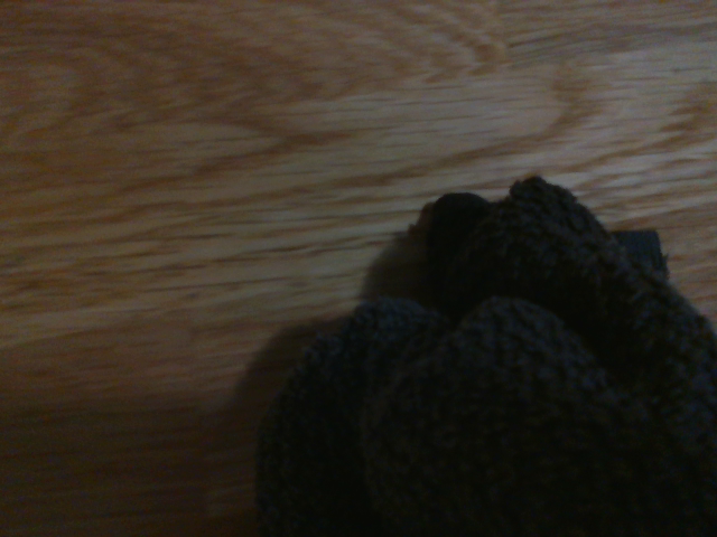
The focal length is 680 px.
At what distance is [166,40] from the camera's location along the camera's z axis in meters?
0.171

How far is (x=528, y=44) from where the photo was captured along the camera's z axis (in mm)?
183

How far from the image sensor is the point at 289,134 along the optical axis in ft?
0.552

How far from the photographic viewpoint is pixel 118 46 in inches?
6.65

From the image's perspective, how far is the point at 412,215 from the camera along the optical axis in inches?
6.59

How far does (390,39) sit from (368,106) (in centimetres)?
2.1

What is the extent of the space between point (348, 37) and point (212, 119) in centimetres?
4.2

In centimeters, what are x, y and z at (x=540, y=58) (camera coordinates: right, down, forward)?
(4.9, -5.7, 18.2)

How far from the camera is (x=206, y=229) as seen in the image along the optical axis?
16.1cm

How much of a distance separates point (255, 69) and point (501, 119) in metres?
0.064

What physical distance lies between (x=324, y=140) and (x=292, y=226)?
0.024 metres

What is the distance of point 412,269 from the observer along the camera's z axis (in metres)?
0.164

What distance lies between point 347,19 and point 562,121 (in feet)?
0.204

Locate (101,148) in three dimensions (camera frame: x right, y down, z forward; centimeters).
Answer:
(-6.1, -2.9, 16.2)

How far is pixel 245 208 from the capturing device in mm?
163

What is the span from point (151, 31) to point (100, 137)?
3.1cm

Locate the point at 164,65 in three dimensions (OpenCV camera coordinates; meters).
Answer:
(-0.048, -0.051, 0.169)

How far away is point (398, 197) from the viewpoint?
0.168m
